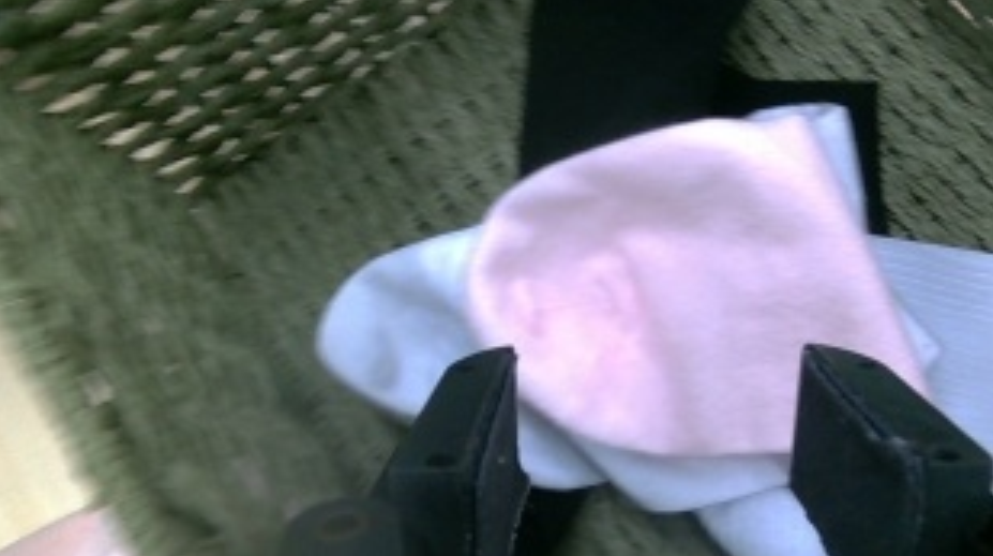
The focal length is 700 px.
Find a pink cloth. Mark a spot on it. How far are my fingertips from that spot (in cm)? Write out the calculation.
Where the fingertips would meet: at (651, 400), depth ~ 11.2 cm
Pink cloth: at (676, 261), depth ~ 16.6 cm
Forward = object depth - fingertip depth = 16.6 - 11.2 = 5.4 cm
Right of the fingertips ~ 1.0 cm
Down from the fingertips ~ -3.0 cm
Total distance = sqrt(forward**2 + right**2 + down**2) = sqrt(5.4**2 + 1.0**2 + (-3.0)**2) = 6.3 cm
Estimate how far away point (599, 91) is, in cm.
23.2
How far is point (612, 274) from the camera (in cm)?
18.0
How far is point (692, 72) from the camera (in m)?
0.212
